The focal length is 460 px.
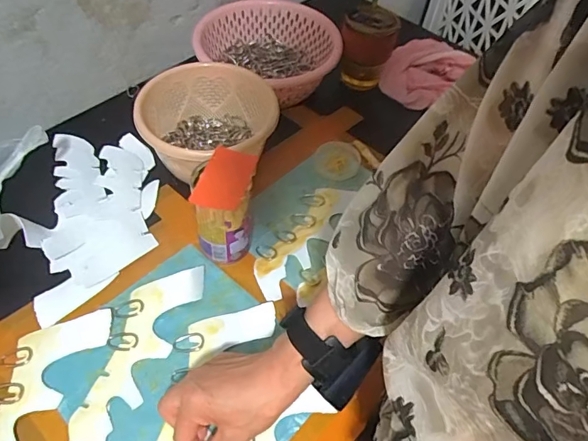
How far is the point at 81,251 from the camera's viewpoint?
0.530 m

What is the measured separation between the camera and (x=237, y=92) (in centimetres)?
63.9

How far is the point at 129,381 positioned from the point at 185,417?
10.8 centimetres

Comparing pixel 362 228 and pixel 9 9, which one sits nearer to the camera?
pixel 362 228

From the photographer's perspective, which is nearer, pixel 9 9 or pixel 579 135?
pixel 579 135

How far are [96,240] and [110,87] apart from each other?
271 mm

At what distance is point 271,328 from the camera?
1.643 feet

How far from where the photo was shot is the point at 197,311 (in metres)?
0.506

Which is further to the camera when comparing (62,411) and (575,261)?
(62,411)

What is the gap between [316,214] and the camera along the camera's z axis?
0.602m

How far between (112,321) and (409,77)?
0.581 metres

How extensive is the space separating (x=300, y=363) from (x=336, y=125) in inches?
17.16

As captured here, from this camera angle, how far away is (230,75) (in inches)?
24.50

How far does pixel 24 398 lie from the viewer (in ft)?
1.435

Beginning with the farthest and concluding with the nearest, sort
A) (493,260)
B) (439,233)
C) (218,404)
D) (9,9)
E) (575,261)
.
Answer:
(9,9) → (218,404) → (439,233) → (493,260) → (575,261)

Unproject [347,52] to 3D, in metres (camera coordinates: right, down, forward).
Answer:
(0.083, -0.264, 0.713)

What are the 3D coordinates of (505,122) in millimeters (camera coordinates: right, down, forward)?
(128, -59, 278)

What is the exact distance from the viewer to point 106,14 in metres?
0.617

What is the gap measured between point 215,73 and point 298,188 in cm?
19.3

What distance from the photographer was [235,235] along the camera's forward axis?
20.16 inches

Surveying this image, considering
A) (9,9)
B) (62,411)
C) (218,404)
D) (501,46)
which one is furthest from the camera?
(9,9)

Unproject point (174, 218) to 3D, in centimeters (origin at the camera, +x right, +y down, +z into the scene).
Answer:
(-15.3, -0.2, 57.9)

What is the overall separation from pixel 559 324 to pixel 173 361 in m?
0.395
